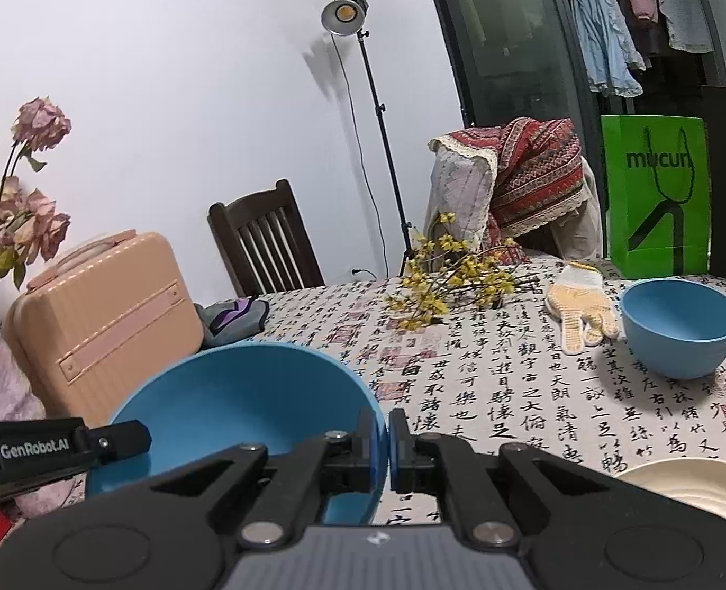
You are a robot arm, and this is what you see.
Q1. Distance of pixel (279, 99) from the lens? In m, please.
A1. Estimated at 1.394 m.

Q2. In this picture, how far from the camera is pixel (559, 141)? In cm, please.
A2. It's 104.0 cm away.

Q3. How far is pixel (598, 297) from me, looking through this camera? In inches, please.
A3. Close to 19.9 in.

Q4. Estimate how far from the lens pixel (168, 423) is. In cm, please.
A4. That's 19.2 cm.

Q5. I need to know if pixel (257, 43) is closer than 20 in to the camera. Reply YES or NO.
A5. NO

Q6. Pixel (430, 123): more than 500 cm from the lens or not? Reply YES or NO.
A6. NO

